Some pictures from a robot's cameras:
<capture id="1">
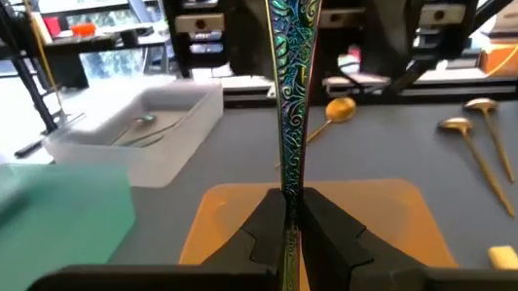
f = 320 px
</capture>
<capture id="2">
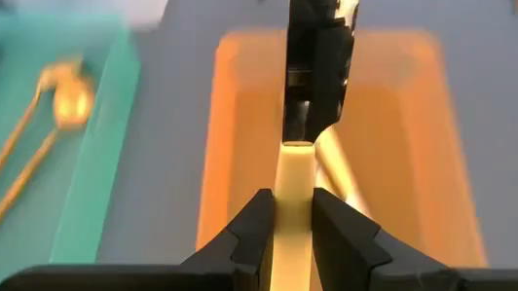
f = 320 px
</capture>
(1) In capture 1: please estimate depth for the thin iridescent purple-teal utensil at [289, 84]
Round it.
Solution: Around 8 centimeters.
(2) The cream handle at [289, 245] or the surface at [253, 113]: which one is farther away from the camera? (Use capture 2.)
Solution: The surface at [253, 113].
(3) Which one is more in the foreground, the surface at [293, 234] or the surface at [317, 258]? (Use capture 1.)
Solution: The surface at [317, 258].
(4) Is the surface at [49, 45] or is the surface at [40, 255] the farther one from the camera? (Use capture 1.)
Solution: The surface at [49, 45].
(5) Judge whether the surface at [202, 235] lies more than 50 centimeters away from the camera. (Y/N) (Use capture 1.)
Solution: N.
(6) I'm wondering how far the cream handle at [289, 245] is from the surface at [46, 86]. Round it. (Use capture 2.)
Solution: Around 35 centimeters.
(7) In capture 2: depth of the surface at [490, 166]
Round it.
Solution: Around 28 centimeters.
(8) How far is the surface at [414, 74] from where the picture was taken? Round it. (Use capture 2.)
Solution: Around 31 centimeters.
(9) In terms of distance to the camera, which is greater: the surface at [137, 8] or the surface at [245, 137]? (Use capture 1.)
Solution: The surface at [137, 8].
